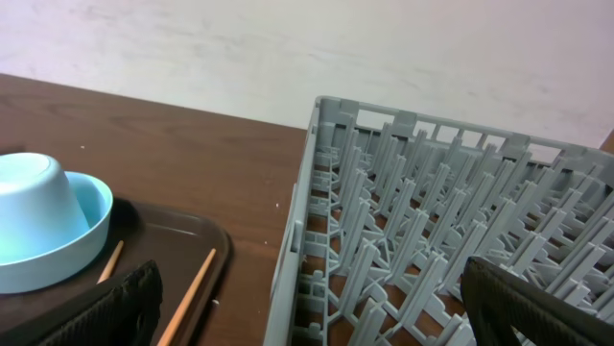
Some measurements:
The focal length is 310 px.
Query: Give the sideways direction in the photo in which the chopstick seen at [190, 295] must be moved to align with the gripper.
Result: right
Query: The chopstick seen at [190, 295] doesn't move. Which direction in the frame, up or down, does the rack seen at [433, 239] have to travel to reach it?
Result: down
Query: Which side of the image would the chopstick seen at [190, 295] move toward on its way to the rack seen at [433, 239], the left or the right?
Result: right
